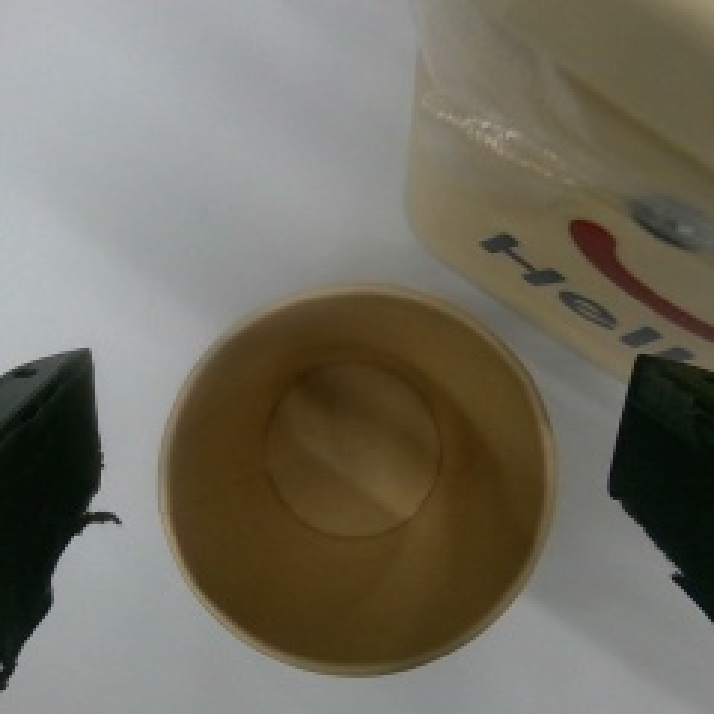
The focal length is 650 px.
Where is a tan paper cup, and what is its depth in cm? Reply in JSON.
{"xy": [358, 450], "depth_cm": 20.1}
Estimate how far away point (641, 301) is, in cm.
12.8
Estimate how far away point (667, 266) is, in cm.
10.8
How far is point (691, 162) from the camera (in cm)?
7.5
